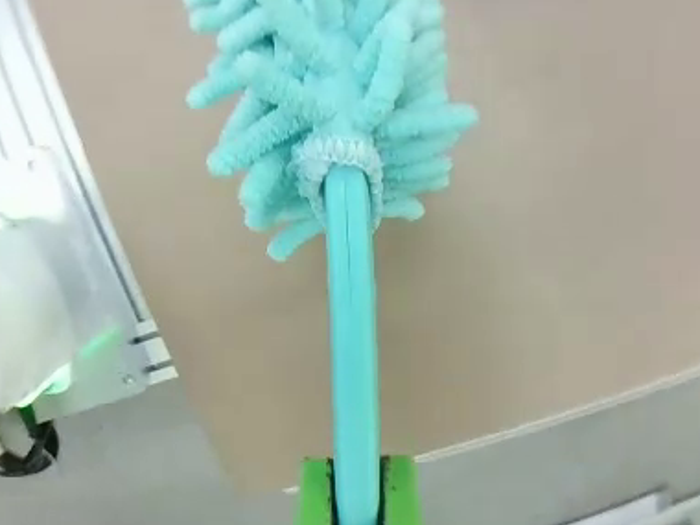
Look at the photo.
point (89, 194) vs point (23, 514) closest: Point (89, 194).
point (93, 455) depth (from camera): 1.470 m.
estimated depth of point (608, 330): 0.429 m.
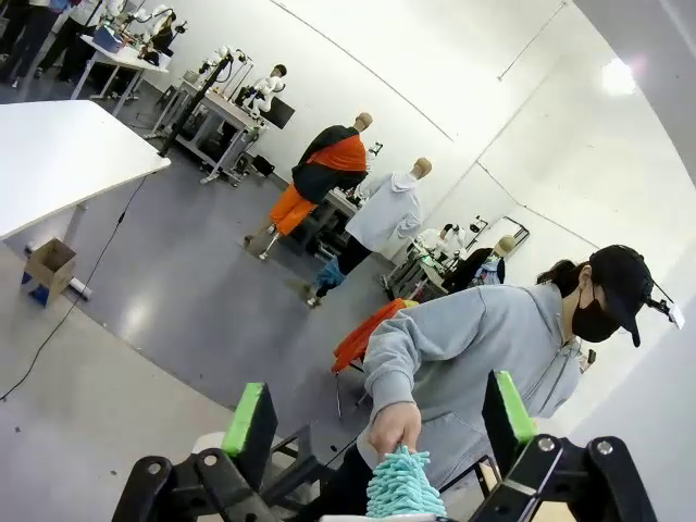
point (580, 392) vs point (371, 79) closest: Point (580, 392).
point (434, 48) depth (from camera): 5.330 m.
estimated depth of point (631, 94): 4.041 m.
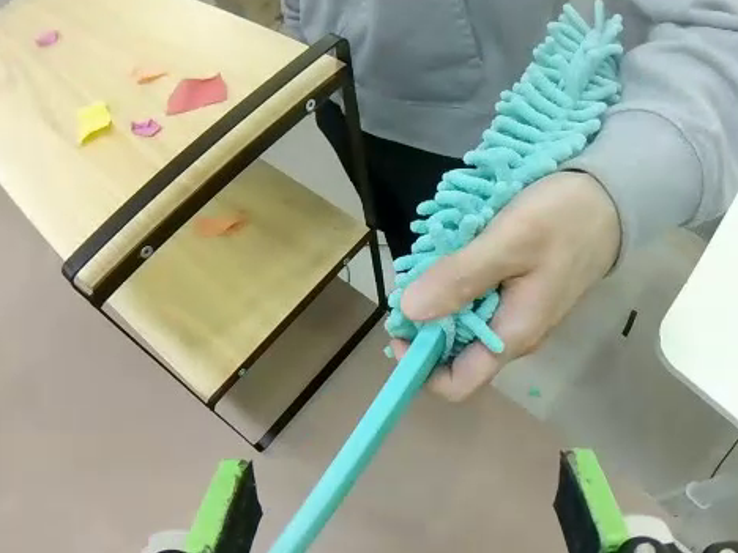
point (644, 484) vs point (532, 363) closest: Point (644, 484).
point (648, 278) depth (from camera): 1.522 m.
estimated depth of point (308, 451): 0.558 m.
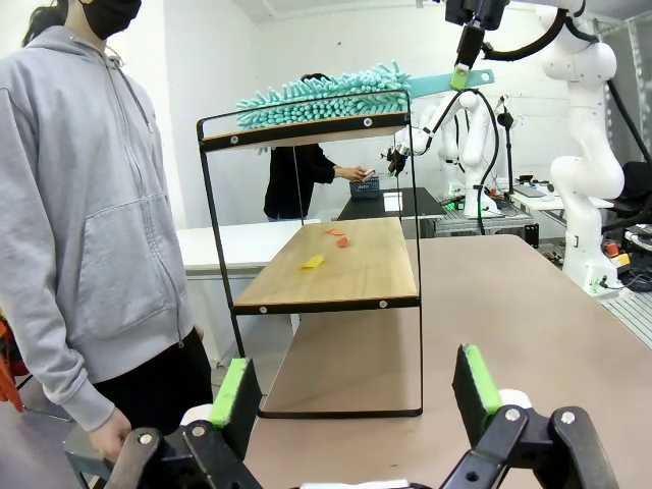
point (351, 370) vs point (28, 240) closest: Point (28, 240).
point (304, 269) depth (from camera): 0.477 m.
estimated depth of point (444, 40): 3.209 m.
